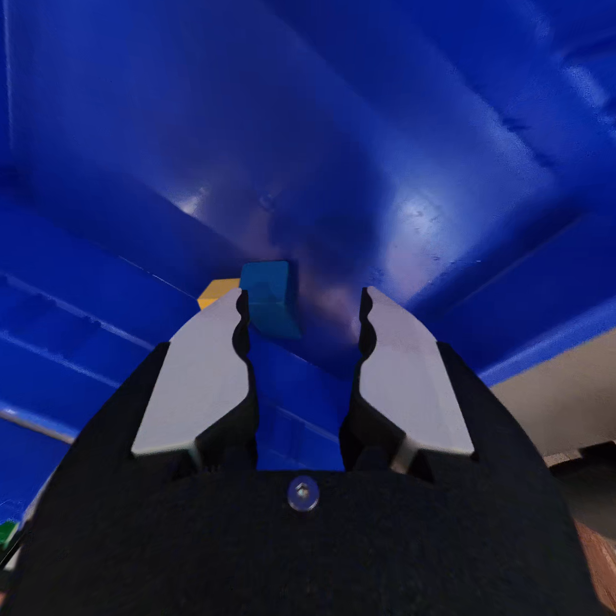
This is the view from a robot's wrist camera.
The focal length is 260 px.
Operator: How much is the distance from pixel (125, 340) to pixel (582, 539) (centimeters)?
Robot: Roughly 228.7 cm
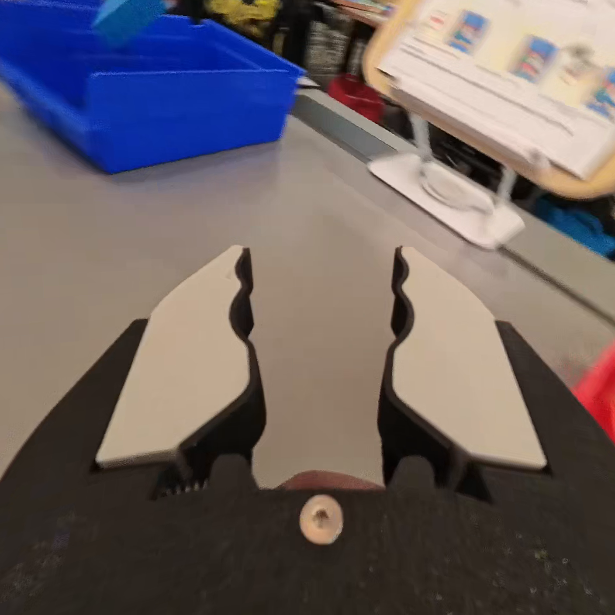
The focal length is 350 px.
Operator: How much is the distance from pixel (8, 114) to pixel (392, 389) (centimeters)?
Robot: Roughly 54.1 cm
